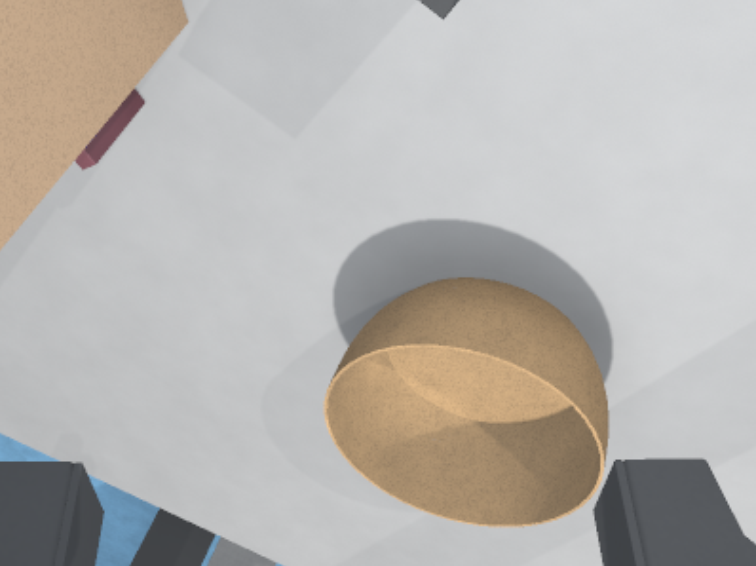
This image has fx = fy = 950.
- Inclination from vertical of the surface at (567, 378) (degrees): 2°
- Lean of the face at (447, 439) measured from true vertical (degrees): 21°
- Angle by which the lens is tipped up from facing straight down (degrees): 46°
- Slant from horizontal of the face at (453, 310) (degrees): 83°
